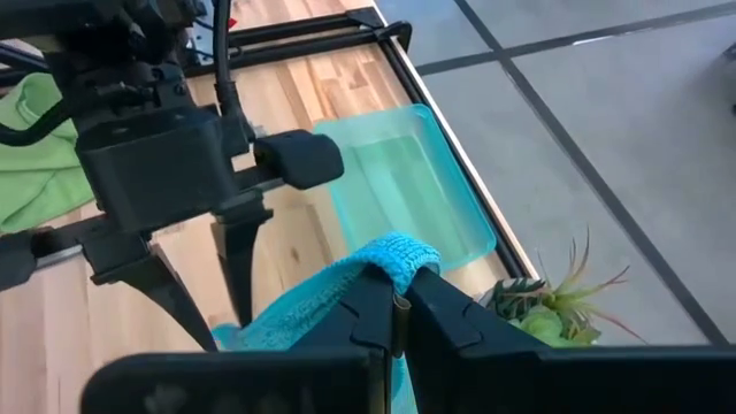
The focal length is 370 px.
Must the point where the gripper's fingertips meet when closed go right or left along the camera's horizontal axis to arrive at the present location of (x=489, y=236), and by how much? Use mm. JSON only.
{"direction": "right", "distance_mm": 169}

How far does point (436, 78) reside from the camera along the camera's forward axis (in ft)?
6.39

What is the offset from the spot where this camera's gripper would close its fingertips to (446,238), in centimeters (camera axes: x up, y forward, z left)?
(-3.1, 45.0, -10.9)

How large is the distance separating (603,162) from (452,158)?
5.208ft

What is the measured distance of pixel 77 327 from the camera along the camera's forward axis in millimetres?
448

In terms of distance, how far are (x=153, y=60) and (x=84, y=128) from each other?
4.4 centimetres

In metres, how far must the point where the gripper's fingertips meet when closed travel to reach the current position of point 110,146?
0.12

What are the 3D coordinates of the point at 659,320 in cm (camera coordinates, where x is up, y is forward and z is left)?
(-45.8, 148.0, -116.9)

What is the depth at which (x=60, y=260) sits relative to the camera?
0.559ft

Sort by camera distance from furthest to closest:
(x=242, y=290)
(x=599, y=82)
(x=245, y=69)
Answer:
(x=599, y=82), (x=245, y=69), (x=242, y=290)

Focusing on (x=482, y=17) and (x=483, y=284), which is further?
(x=482, y=17)

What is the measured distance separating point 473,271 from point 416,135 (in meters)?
0.25

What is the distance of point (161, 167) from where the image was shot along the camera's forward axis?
0.15 m

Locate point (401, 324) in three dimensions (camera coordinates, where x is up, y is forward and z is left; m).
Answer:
(-0.028, 0.088, -0.008)

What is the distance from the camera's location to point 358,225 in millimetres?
553

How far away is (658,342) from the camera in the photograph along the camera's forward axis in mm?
1440

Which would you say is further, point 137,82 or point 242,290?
point 242,290

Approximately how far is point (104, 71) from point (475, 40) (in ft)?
7.45

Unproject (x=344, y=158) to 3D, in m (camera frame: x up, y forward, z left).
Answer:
(0.076, 0.605, 0.036)

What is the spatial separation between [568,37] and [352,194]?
230.0 centimetres

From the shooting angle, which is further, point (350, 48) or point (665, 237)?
point (665, 237)

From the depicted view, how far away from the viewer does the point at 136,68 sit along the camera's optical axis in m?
0.17

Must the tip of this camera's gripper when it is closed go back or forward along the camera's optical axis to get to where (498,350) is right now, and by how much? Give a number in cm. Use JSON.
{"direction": "back", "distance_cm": 5.2}

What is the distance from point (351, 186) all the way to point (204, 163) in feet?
1.42

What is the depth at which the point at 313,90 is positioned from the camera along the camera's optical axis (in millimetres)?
662

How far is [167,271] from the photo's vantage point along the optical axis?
0.627 ft

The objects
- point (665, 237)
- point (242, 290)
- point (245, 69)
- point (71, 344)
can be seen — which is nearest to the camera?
point (242, 290)
